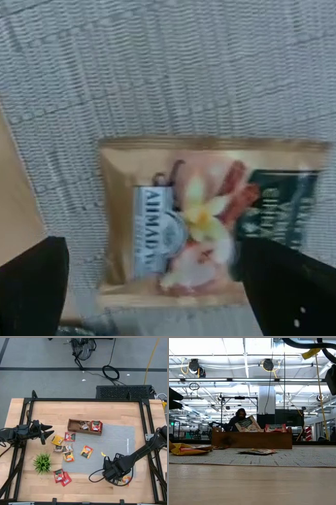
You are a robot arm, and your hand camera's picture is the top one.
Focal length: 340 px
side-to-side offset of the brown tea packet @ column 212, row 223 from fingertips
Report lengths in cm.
2.0 cm right

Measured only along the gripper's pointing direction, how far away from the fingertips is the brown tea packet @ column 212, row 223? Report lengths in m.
0.008 m

